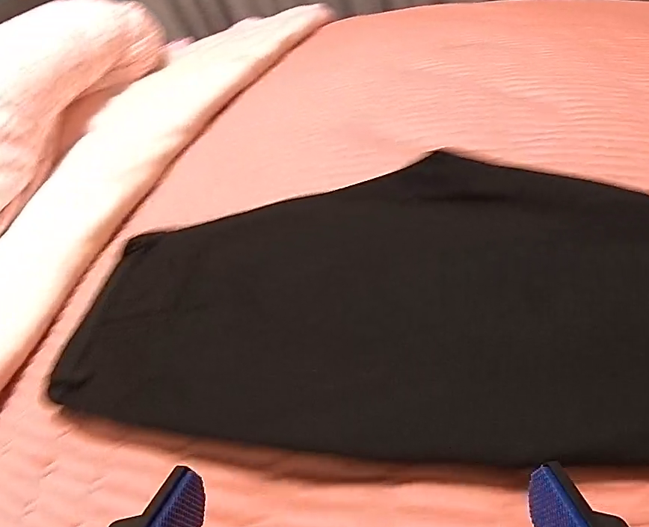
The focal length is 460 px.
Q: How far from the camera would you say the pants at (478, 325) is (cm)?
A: Approximately 24.8 cm.
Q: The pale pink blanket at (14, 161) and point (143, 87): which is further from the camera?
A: Point (143, 87).
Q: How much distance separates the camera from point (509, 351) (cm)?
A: Approximately 22.8 cm.
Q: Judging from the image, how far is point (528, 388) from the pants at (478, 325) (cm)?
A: Approximately 5.0 cm.
